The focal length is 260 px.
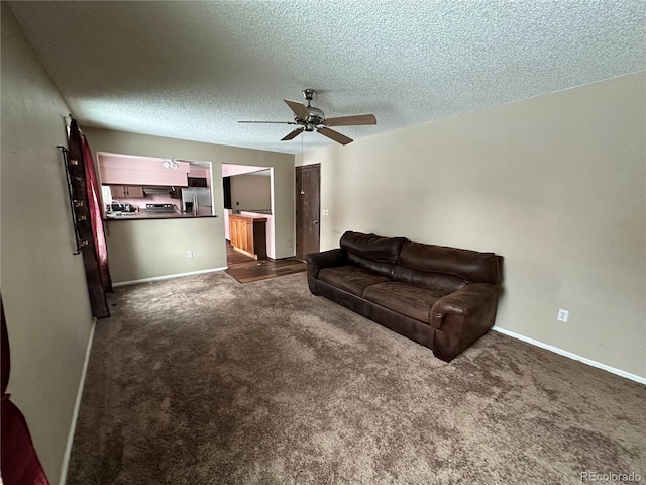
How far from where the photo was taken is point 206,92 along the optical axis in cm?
247

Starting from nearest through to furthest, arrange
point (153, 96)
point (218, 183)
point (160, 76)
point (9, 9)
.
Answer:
point (9, 9)
point (160, 76)
point (153, 96)
point (218, 183)

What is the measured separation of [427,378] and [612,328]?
1677 millimetres

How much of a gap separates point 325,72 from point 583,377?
330cm

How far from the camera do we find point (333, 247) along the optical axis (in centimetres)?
515

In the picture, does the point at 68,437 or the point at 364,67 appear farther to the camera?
the point at 364,67

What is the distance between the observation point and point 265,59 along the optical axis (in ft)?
6.20

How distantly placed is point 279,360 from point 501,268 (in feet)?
8.27

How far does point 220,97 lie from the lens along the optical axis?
8.47 feet

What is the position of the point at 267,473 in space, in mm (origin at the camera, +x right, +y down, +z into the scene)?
(-292, 1224, 1372)

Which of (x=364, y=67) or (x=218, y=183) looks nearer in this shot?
(x=364, y=67)

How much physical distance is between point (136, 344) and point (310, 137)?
11.8 ft

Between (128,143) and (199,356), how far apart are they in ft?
11.4

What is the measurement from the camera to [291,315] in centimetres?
319

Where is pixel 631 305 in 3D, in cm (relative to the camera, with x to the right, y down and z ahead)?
(255, 52, 214)

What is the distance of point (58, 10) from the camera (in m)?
1.42

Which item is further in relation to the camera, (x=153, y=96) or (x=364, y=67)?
(x=153, y=96)

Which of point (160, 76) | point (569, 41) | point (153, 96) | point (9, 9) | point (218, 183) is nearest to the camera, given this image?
point (9, 9)

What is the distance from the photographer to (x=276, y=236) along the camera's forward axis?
5820mm

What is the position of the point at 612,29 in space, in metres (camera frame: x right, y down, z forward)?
(1.73, -1.27, 1.54)

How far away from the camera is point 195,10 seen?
1415 millimetres

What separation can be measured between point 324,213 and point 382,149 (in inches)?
68.5

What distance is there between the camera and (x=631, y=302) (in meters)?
2.13
